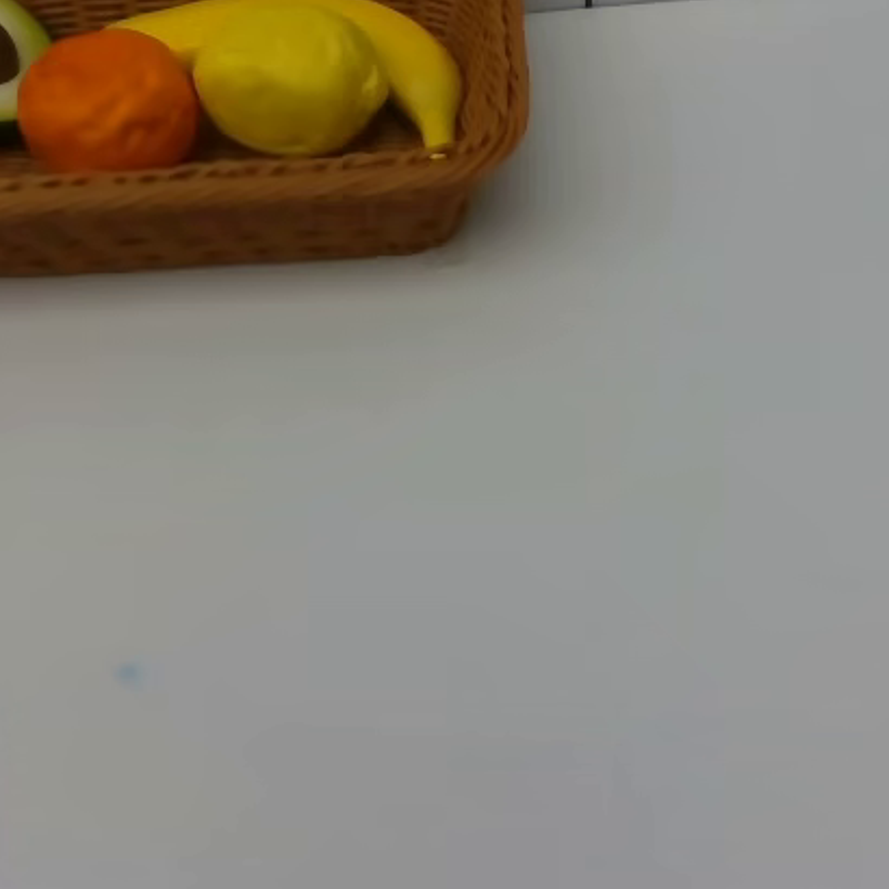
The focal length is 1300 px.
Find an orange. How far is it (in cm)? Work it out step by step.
Position in the image: (107, 100)
Opposite edges: (20, 99), (198, 99)
Apparent span = 198 − 20 = 178 px
Actual span ≈ 7.2 cm
Depth = focal length × actual span ÷ apparent span = 1300 × 7.2 ÷ 178 = 52.6 cm
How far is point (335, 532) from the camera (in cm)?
46.1
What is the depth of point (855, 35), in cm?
63.7
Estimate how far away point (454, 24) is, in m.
0.613
